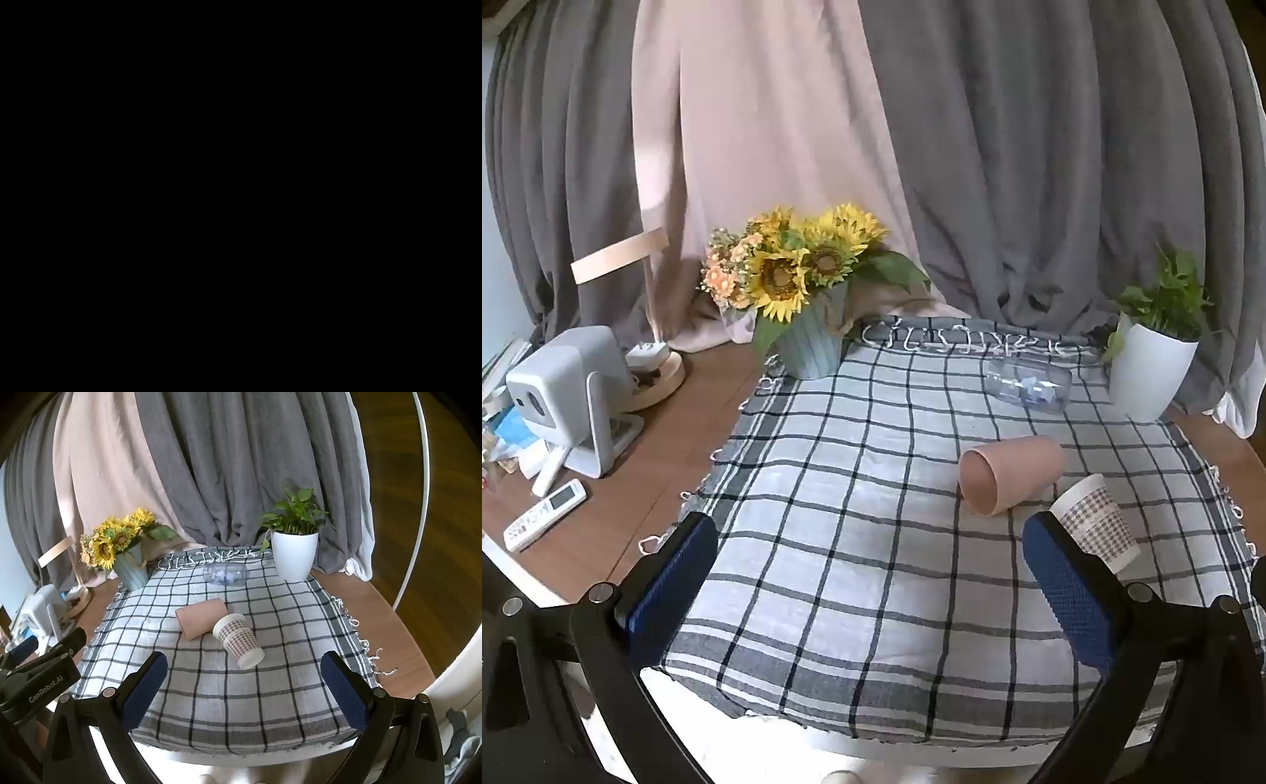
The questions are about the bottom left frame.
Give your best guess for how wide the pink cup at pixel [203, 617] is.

I'd put it at 6.6 cm.

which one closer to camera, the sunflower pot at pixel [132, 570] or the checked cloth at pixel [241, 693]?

It looks like the checked cloth is nearer.

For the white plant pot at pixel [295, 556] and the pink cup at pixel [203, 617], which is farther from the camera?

It's the white plant pot.

